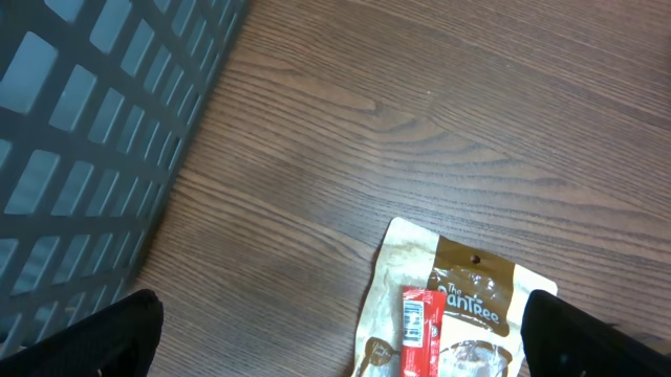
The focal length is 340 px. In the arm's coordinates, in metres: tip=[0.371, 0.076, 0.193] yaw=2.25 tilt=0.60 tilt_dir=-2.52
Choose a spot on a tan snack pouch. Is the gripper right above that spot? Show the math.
Tan snack pouch: pixel (488, 284)
Spot straight below the gripper: (325, 262)
Offset right in the image ≈ 0.133 m
Offset up in the image ≈ -0.016 m
Image right, in the arm's axes = (cos(yaw), sin(yaw)) = (cos(2.25), sin(2.25)) = (-0.628, 0.778)
Image up, in the arm's axes = (-sin(yaw), cos(yaw)) = (-0.778, -0.628)
Move = offset right × image right + offset up × image up = 0.133 × (-0.628, 0.778) + (-0.016) × (-0.778, -0.628) = (-0.071, 0.114) m
New position = tip + move = (0.371, 0.076) + (-0.071, 0.114) = (0.300, 0.190) m
Distance to move = √((-0.071)² + 0.114²) = 0.134 m
Lined up (within 0.02 m)? 0.134 ≥ 0.02, so no
